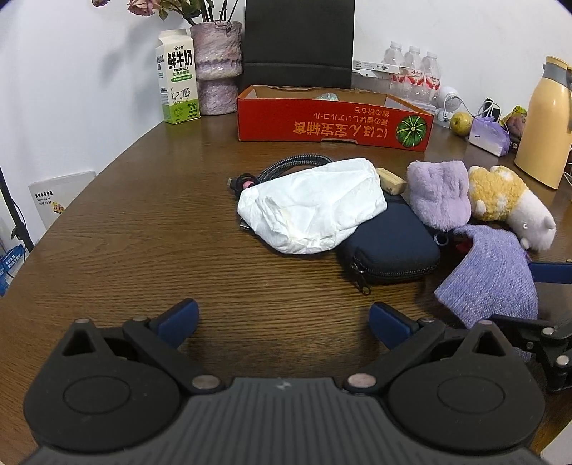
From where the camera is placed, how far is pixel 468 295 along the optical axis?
132 millimetres

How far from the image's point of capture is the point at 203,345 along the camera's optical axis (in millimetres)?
139

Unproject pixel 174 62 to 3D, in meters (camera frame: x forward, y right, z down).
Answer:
(0.456, -0.241, -0.388)

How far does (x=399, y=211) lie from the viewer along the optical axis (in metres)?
0.197

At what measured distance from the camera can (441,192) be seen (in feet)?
0.585

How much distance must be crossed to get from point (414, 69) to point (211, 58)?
1.807 ft

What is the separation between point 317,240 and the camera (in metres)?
0.181

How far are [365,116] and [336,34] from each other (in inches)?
11.61

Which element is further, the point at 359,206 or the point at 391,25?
the point at 391,25

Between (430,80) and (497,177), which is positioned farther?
(430,80)

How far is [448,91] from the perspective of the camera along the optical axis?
0.597 meters

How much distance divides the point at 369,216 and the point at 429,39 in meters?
0.779

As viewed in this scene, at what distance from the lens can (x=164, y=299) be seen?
0.537ft

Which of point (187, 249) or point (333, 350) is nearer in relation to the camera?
point (333, 350)

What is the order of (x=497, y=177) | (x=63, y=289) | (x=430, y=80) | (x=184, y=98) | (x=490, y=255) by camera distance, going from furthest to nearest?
(x=430, y=80) → (x=184, y=98) → (x=497, y=177) → (x=63, y=289) → (x=490, y=255)

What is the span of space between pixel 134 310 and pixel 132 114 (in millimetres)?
753

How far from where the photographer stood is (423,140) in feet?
1.305

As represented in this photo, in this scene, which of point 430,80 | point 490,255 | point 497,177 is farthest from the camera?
point 430,80

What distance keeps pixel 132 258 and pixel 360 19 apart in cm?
77.9

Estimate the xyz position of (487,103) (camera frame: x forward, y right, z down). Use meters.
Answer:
(0.644, 0.718, -0.476)

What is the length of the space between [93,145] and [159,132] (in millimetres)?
436

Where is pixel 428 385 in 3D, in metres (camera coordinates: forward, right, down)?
(0.052, 0.036, 0.037)

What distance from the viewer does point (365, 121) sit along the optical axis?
15.04 inches
